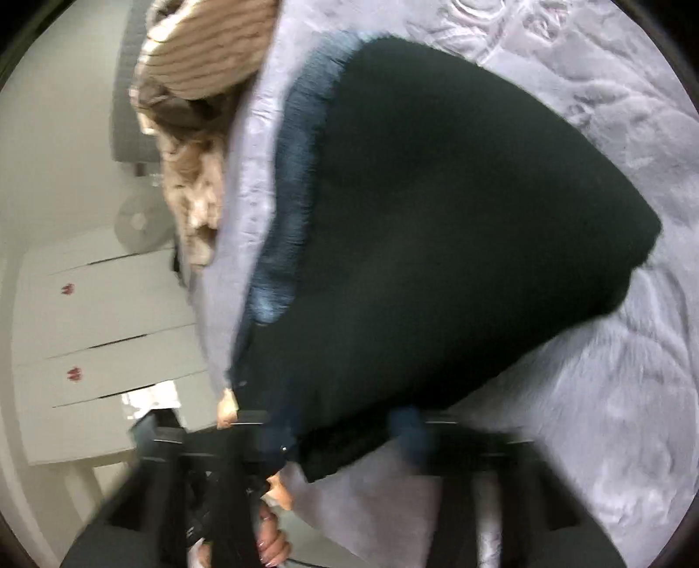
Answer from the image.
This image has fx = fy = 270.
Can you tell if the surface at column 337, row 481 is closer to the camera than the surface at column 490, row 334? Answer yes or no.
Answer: No
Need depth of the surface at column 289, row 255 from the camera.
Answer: I'd say 0.20 m.
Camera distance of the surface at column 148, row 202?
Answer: Somewhere near 1.57 m.
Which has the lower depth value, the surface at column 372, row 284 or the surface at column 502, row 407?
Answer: The surface at column 502, row 407 is closer.
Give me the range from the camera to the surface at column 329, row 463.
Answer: About 0.21 m from the camera.
